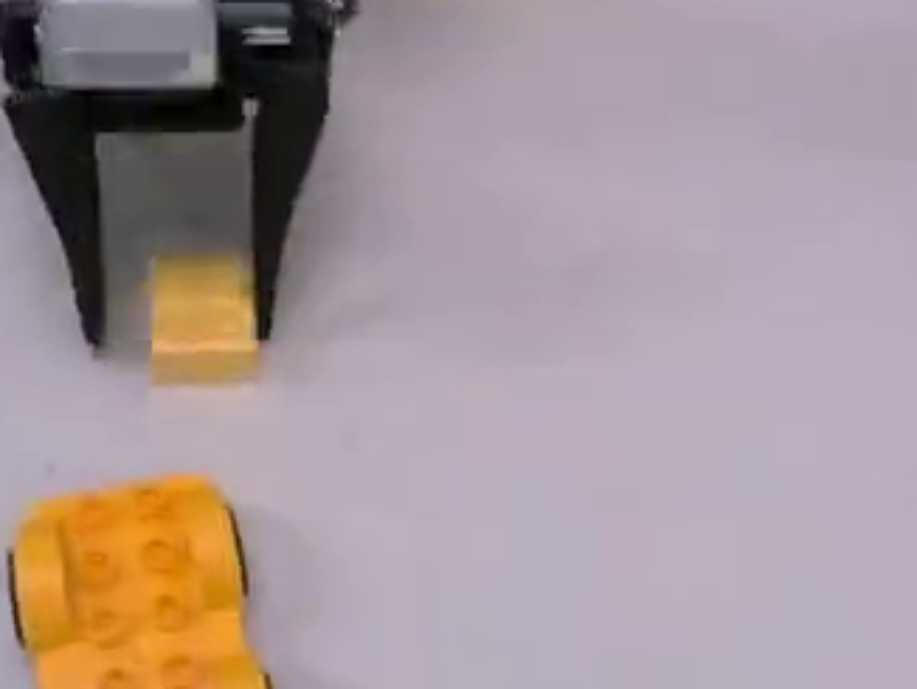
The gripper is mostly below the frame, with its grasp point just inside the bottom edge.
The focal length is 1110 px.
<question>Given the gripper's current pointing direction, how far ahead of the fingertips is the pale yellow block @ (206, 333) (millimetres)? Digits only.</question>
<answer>228</answer>
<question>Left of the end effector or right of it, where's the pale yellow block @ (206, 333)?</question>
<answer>left</answer>
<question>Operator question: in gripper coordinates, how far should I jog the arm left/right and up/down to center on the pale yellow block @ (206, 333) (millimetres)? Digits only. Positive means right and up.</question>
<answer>(-70, -96)</answer>
